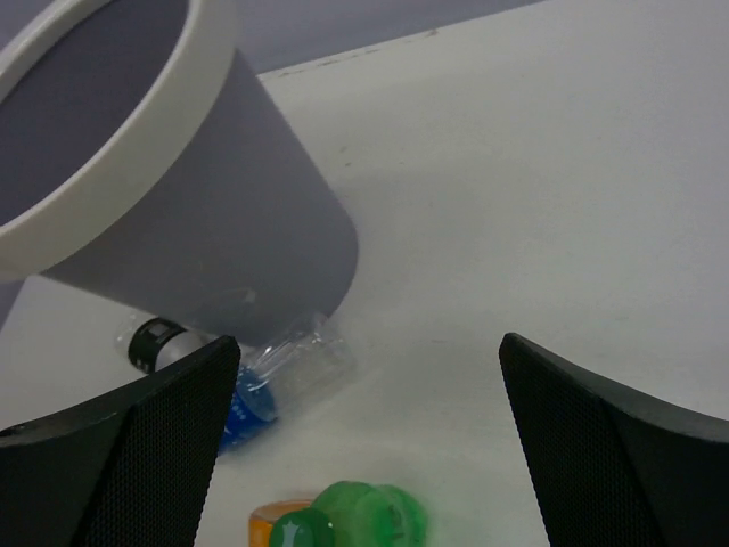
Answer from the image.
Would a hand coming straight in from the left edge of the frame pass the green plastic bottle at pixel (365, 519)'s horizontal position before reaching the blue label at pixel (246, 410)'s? no
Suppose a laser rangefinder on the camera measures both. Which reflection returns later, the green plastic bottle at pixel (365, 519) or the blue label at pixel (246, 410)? the blue label
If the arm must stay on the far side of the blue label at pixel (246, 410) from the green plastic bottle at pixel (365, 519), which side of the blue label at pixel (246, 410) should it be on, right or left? left
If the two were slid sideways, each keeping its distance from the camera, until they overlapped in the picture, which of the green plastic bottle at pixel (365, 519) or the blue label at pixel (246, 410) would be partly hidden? the blue label
